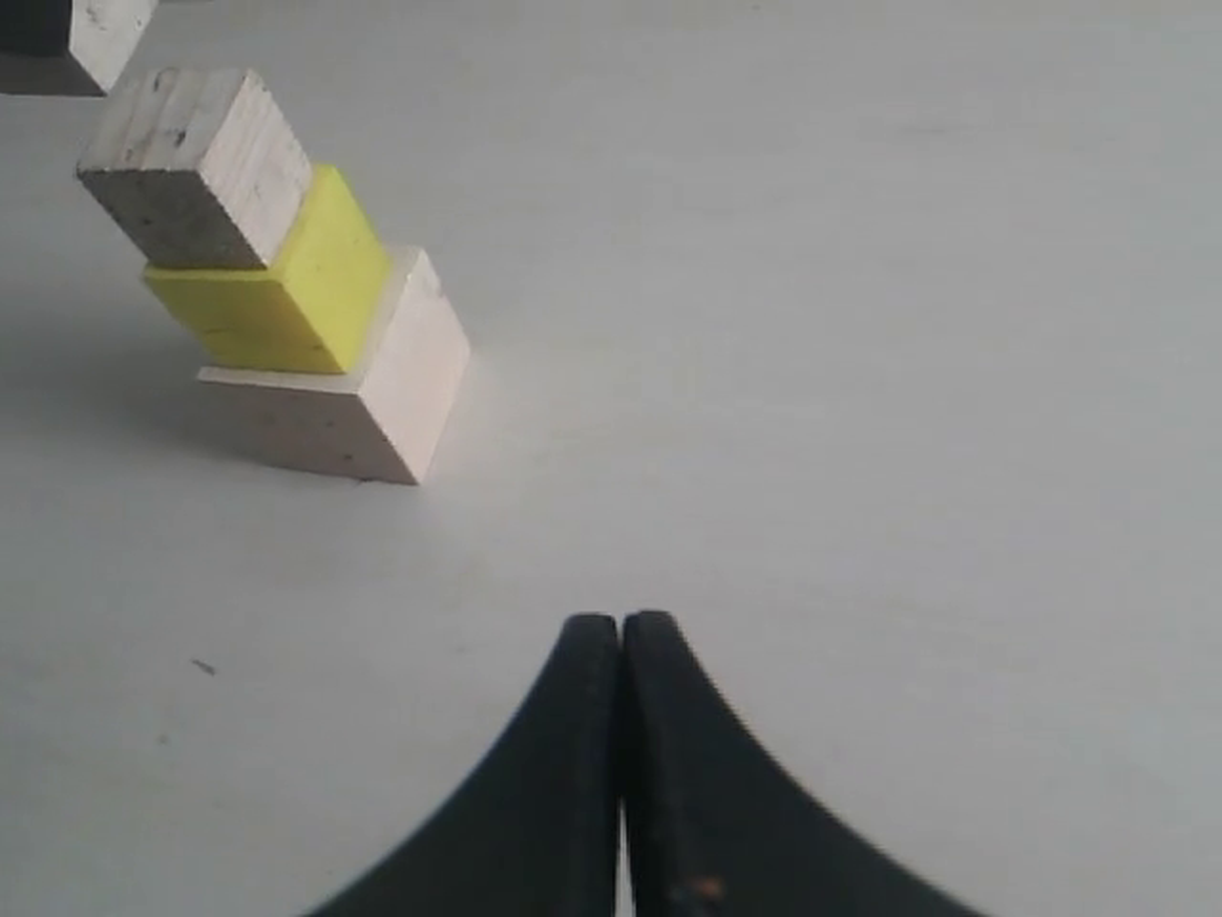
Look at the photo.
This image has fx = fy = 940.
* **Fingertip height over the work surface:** 257 millimeters.
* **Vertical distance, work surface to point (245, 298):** 130 millimeters.
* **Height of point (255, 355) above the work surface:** 91 millimeters.
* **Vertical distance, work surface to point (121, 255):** 0 millimeters.
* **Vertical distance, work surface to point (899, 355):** 0 millimeters.
